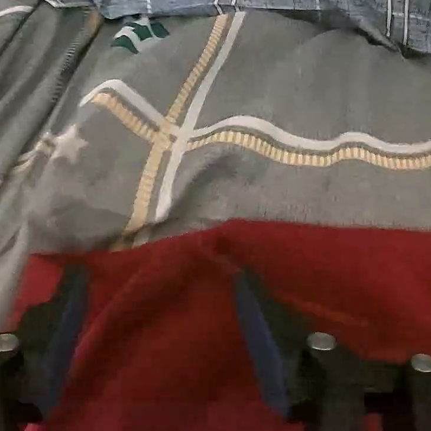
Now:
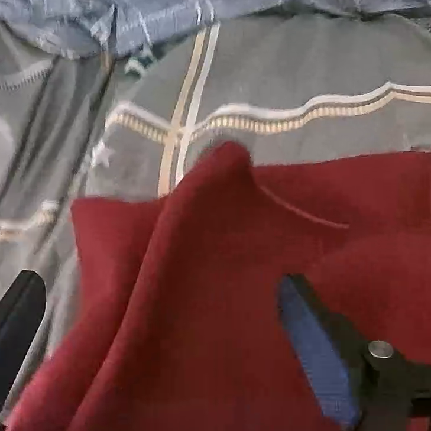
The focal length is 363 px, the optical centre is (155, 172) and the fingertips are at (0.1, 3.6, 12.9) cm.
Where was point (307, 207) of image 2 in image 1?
[329, 285]
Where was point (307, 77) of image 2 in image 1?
[341, 106]
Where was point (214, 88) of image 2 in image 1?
[225, 90]
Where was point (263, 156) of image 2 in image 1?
[278, 192]
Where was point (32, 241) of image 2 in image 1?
out of view
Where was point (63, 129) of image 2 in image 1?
[24, 90]
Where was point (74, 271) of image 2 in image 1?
[10, 278]
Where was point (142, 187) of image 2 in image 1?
[114, 197]
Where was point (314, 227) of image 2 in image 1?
[333, 315]
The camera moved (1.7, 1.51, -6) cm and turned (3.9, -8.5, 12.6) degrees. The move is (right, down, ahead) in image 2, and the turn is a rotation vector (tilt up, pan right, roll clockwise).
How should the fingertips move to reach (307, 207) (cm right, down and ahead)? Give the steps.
Same point in image 1: (329, 285)
Lens distortion: too large to triangulate
Estimated depth ≈ 15.7 cm
Right of the camera ≈ 7.0 cm
Down from the camera ≈ 1.6 cm
Offset = (right, down, depth) − fingertips = (7.0, 1.6, 15.7) − (0.1, 3.6, 12.9) = (6.9, -2.0, 2.8) cm
Between the fingers? no
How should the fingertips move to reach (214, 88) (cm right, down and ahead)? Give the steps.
Same point in image 1: (225, 90)
Lens distortion: small
With the camera's turn undone = (225, 90) rotated by (-3.9, 8.5, -12.6) degrees = (263, 93)
Disparity in x = 263 − 214 = 49 px
Pixels from centre = 263 − 155 = 108 px
Depth = (focal length × move right − pixels from centre × move ahead) ÷ disparity = (363 × 1.7 − 108 × (-6)) ÷ 49 = (617.1 − (-648)) ÷ 49 = 1265.1 ÷ 49 = 25.8 cm
Right of the camera ≈ 4.3 cm
Down from the camera ≈ -6.1 cm
Offset = (right, down, depth) − fingertips = (4.3, -6.1, 25.8) − (0.1, 3.6, 12.9) = (4.2, -9.7, 12.9) cm
Between the fingers? no
